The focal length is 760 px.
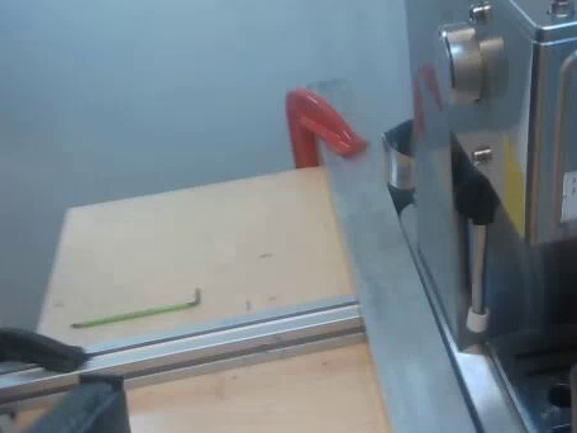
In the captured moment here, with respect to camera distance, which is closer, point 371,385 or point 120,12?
point 371,385

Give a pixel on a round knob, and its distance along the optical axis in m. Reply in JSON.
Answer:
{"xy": [471, 60], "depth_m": 0.346}

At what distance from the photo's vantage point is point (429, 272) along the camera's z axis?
1.892ft

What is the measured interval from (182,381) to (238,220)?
0.204 metres

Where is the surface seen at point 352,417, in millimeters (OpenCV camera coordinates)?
(46, 145, 545)

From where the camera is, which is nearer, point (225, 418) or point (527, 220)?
point (527, 220)

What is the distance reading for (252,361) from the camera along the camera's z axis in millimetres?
599

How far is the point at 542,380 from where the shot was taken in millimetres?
478

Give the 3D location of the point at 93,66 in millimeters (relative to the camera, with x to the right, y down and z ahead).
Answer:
(-233, -179, 946)

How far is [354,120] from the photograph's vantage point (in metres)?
0.769

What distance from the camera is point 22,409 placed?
1.969 feet

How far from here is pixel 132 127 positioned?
3.218 ft

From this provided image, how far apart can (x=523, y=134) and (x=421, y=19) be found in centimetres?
17.1

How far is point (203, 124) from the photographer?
98.1 centimetres

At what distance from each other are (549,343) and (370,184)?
246 mm

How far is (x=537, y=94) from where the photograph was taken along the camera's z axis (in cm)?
29.4

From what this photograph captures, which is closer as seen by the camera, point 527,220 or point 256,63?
point 527,220

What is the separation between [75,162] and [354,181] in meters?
0.444
